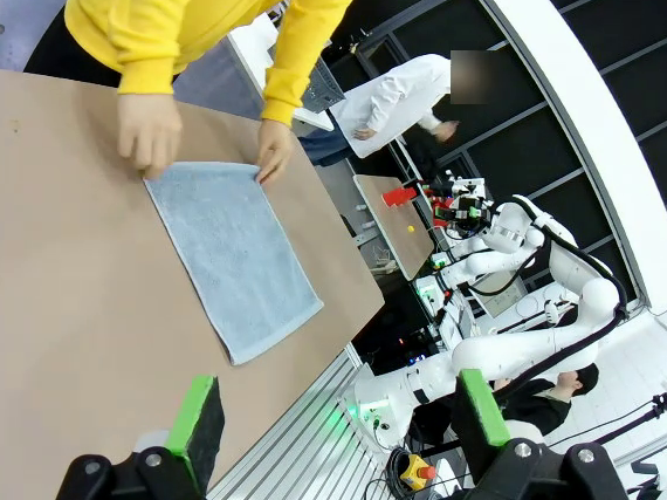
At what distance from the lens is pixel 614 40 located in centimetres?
311.8

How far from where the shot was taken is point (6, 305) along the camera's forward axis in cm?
31.4

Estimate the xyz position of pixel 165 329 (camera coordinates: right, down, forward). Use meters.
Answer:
(-0.206, 0.096, 0.487)

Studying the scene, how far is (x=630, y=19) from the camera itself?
299.0 cm

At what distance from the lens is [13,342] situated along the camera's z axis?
12.03 inches

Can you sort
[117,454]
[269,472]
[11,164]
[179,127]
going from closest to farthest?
[117,454], [11,164], [179,127], [269,472]

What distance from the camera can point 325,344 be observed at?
806 mm

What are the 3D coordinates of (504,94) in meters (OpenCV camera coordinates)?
(1.652, -1.522, 3.706)

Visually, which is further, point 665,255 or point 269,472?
point 665,255

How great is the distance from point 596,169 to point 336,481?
3.908m

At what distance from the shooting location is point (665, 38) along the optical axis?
2899mm

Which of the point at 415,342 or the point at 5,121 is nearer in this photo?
the point at 5,121

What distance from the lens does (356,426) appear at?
100.6cm

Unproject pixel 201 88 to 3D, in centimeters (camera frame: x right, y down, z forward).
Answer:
(-86.8, -106.9, 258.0)

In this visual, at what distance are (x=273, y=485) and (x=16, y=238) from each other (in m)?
0.580

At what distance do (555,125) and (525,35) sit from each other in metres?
0.926

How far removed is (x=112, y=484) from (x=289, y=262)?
29.77 inches

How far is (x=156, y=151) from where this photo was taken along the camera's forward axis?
527 millimetres

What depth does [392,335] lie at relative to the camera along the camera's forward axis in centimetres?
231.4

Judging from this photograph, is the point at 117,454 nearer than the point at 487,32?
Yes

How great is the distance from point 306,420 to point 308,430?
0.070 feet

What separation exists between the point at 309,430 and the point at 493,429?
2.672ft

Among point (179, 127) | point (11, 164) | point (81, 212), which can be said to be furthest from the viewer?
point (179, 127)
